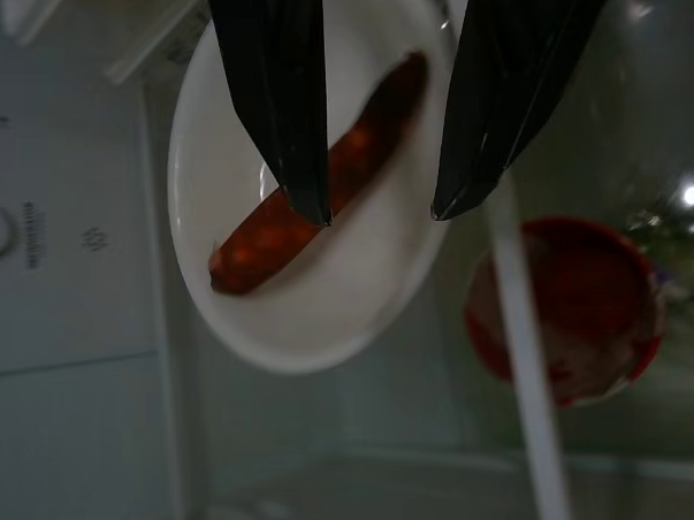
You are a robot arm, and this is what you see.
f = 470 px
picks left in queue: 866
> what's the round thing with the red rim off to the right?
a bowl or tub
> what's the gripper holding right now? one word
nothing
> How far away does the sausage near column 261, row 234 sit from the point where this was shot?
17.4 cm
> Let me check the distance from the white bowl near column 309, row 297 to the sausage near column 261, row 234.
3.6 cm
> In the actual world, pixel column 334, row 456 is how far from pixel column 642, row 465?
22.1 cm
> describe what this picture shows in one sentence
Two open black gripper jaws are over a white oval dish with a reddish sausage in it, in what looks like a fridge, with a red-rimmed container off to the right.
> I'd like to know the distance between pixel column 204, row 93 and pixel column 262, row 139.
13.6 cm
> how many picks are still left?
866 picks
